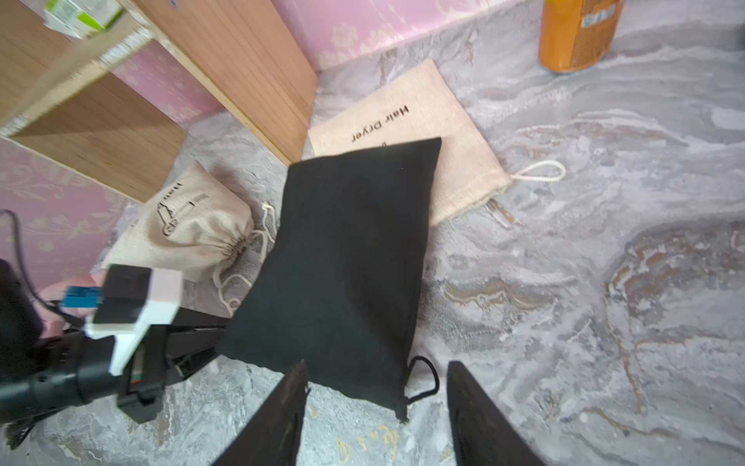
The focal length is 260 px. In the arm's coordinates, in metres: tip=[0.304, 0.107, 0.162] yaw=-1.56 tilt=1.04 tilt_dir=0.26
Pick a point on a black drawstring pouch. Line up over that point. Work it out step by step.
Black drawstring pouch: at (327, 311)
Spot straight below the gripper: (445, 386)
Gap right in the image ~ -0.081 m
Gap up in the image ~ 0.051 m
Image right, in the arm's axes = (cos(yaw), sin(yaw)) = (cos(-1.56), sin(-1.56)) = (0.011, -1.000)
Image up, in the arm's axes = (-sin(yaw), cos(yaw)) = (1.000, 0.011)
Move = gap right * image right + gap up * image up = -0.081 * (0.011, -1.000) + 0.051 * (1.000, 0.011) = (0.050, 0.082) m
Goal = tip + move = (0.304, 0.107) + (0.050, 0.082) = (0.354, 0.189) m
Length of the move = sqrt(0.050**2 + 0.082**2) = 0.096 m
Already lined up (within 0.02 m)? 0.096 >= 0.02, so no
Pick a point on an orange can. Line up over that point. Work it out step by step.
Orange can: at (578, 26)
Spot straight below the gripper: (445, 386)
Gap right in the image ~ 0.169 m
Gap up in the image ~ 0.270 m
Image right, in the arm's axes = (cos(yaw), sin(yaw)) = (cos(-1.56), sin(-1.56)) = (0.011, -1.000)
Image up, in the arm's axes = (-sin(yaw), cos(yaw)) = (1.000, 0.011)
Move = gap right * image right + gap up * image up = 0.169 * (0.011, -1.000) + 0.270 * (1.000, 0.011) = (0.272, -0.166) m
Goal = tip + move = (0.304, 0.107) + (0.272, -0.166) = (0.576, -0.059) m
Length of the move = sqrt(0.272**2 + (-0.166)**2) = 0.319 m
Already lined up (within 0.02 m)? 0.319 >= 0.02, so no
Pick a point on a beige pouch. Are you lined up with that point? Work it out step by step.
Beige pouch: at (412, 110)
Spot straight below the gripper: (445, 386)
Gap right in the image ~ -0.001 m
Gap up in the image ~ 0.307 m
Image right, in the arm's axes = (cos(yaw), sin(yaw)) = (cos(-1.56), sin(-1.56)) = (0.011, -1.000)
Image up, in the arm's axes = (-sin(yaw), cos(yaw)) = (1.000, 0.011)
Move = gap right * image right + gap up * image up = -0.001 * (0.011, -1.000) + 0.307 * (1.000, 0.011) = (0.307, 0.004) m
Goal = tip + move = (0.304, 0.107) + (0.307, 0.004) = (0.611, 0.111) m
Length of the move = sqrt(0.307**2 + 0.004**2) = 0.307 m
Lined up (within 0.02 m)? 0.307 >= 0.02, so no
